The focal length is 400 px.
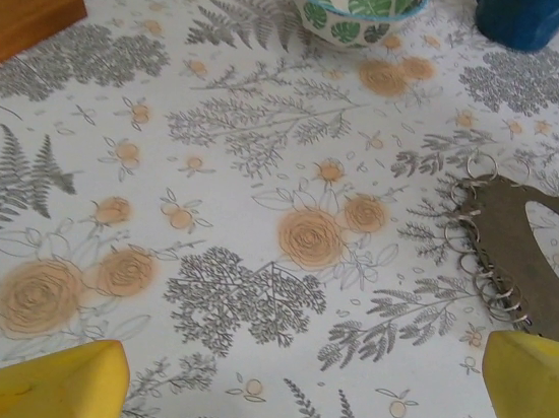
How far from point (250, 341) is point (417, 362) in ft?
0.297

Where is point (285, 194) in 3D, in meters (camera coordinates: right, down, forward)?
(0.004, -0.009, 0.256)

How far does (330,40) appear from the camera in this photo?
316 millimetres

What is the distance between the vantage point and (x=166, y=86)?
0.291 meters

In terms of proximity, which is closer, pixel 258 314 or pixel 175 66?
pixel 258 314

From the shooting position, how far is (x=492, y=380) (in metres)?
0.088

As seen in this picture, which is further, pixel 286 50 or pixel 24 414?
pixel 286 50

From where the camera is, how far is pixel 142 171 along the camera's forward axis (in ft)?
0.818

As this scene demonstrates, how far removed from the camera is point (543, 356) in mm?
73

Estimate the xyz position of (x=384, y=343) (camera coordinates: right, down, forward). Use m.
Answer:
(0.057, 0.073, 0.213)

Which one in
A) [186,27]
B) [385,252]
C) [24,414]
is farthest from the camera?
[186,27]

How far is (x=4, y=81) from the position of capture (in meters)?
0.272

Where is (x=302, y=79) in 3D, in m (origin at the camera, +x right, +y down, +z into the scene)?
(0.019, -0.104, 0.317)

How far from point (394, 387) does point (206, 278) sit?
0.115 m

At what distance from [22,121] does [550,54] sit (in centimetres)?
48.0

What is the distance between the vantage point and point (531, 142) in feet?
1.048

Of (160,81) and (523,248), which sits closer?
(523,248)

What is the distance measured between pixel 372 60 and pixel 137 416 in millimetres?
315

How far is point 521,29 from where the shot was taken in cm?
37.0

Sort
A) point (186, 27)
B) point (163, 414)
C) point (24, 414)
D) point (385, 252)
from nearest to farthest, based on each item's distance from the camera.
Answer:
point (24, 414), point (163, 414), point (385, 252), point (186, 27)

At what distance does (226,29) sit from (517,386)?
0.333 m

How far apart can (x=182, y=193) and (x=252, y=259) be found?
0.061 meters

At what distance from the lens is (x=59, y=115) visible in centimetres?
26.3
